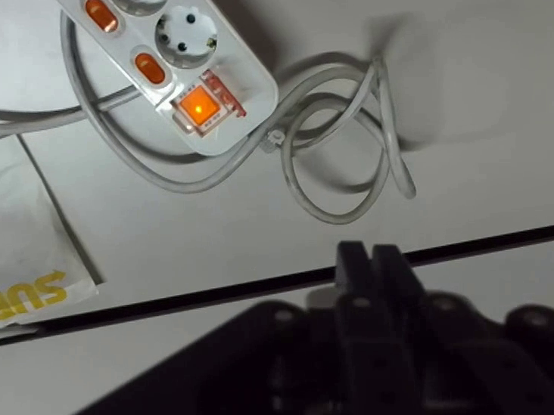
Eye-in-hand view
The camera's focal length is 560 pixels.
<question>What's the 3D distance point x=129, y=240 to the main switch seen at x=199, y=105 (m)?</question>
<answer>0.157 m</answer>
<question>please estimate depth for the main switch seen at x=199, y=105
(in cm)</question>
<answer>37.5 cm</answer>
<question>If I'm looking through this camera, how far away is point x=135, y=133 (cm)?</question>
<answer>42.6 cm</answer>
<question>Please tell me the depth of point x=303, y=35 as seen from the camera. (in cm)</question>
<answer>41.2 cm</answer>
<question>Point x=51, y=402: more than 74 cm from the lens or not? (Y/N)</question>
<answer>N</answer>
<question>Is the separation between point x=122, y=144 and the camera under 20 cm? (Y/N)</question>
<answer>N</answer>
